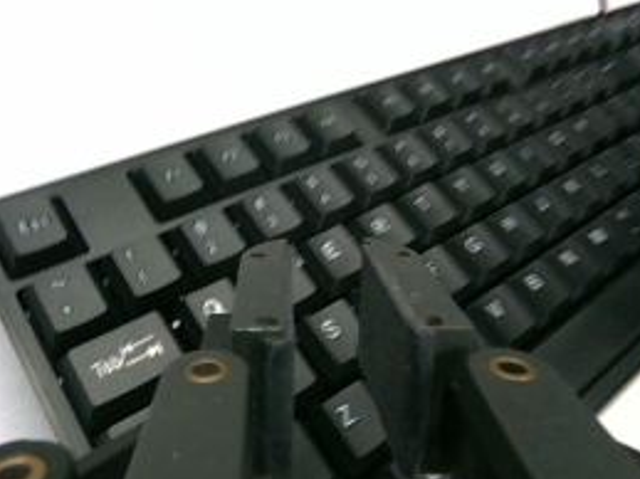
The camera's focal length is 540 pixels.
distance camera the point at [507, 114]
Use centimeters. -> Depth: 20.9 cm.
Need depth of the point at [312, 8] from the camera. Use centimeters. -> Roughly 25.6 cm from the viewpoint.
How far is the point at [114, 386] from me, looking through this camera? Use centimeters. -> 11.0 cm.
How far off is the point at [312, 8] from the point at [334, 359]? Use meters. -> It comes to 0.188 m.
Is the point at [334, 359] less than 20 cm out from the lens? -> yes
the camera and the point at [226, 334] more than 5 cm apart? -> yes
